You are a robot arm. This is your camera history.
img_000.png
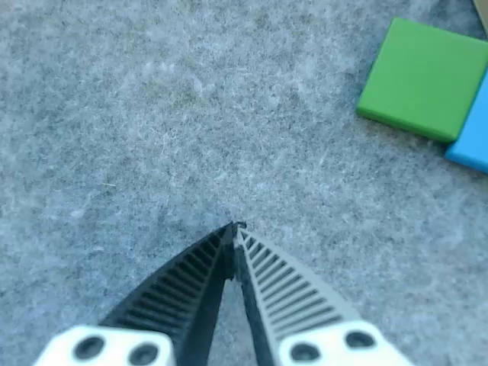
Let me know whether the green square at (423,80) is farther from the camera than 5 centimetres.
yes

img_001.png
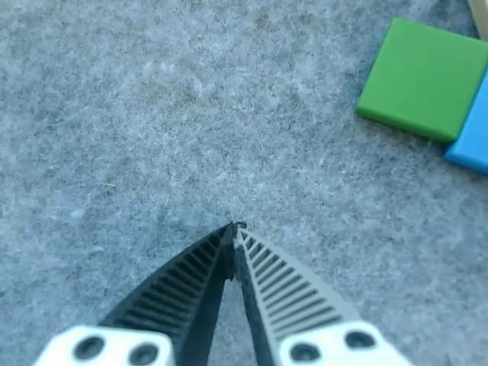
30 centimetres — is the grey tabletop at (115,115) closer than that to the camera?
yes

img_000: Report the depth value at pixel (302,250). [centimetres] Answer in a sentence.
In camera coordinates, pixel (302,250) has a depth of 12.9 centimetres.

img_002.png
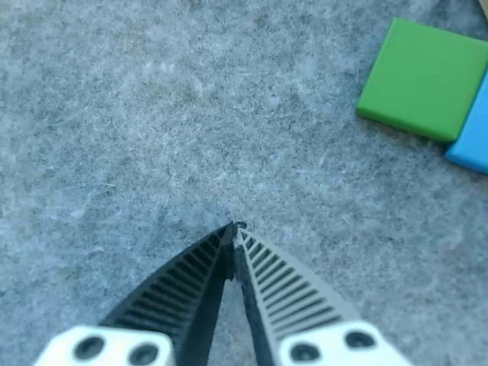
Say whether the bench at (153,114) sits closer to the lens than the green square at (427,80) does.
no

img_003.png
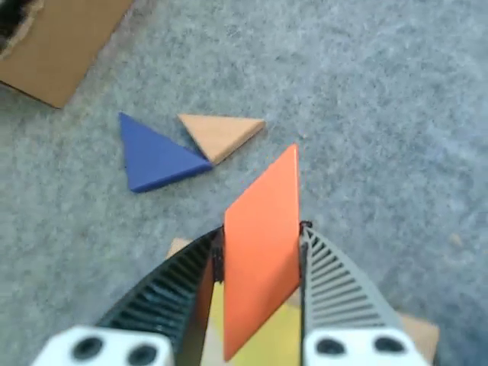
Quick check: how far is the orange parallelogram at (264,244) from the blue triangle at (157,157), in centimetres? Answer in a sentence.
Taking depth into account, the orange parallelogram at (264,244) and the blue triangle at (157,157) are 8.8 centimetres apart.

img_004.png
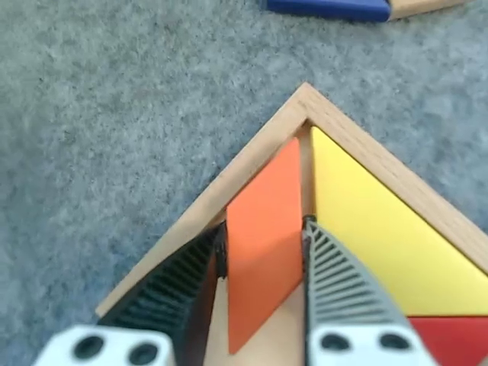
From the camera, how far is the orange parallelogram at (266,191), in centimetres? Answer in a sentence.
Along the camera's viewing axis, the orange parallelogram at (266,191) is 12.4 centimetres out.

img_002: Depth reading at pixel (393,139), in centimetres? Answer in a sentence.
The estimated depth of pixel (393,139) from the camera is 12.8 centimetres.

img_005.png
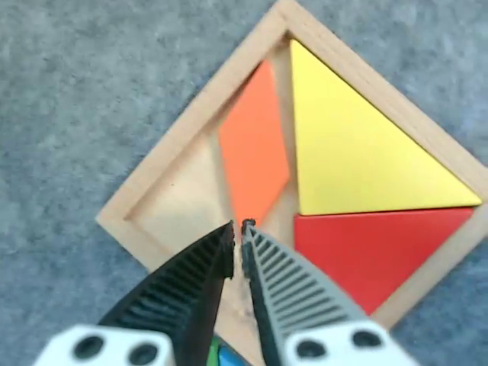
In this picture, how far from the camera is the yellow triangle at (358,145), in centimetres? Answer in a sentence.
The yellow triangle at (358,145) lies at roughly 13.5 centimetres from the camera.

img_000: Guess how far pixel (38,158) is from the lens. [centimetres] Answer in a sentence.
The distance between the lens and pixel (38,158) is 14.8 centimetres.

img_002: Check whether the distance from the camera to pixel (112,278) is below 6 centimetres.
no

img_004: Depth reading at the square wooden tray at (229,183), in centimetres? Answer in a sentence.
From the lens, the square wooden tray at (229,183) is about 13.3 centimetres away.

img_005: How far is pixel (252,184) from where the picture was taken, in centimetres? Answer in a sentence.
The distance between the lens and pixel (252,184) is 13.9 centimetres.

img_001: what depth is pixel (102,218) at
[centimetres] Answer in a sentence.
The distance from the camera to pixel (102,218) comes out to 14.1 centimetres.

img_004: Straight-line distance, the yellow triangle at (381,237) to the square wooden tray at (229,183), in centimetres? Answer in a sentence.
The actual distance between the yellow triangle at (381,237) and the square wooden tray at (229,183) is close to 5.9 centimetres.

